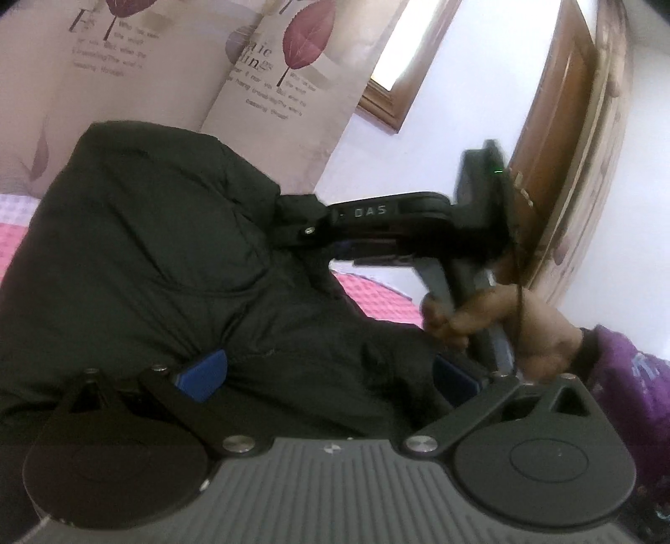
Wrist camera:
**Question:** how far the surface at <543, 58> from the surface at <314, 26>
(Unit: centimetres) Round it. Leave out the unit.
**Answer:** 94

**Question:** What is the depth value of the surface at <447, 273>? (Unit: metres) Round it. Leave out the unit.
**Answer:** 0.22

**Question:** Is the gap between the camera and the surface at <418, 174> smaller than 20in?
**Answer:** No.

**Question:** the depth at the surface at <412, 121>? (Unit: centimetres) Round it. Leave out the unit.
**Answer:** 60

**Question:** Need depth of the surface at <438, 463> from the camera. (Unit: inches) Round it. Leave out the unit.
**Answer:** 2

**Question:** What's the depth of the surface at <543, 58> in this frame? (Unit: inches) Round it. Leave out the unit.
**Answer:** 27

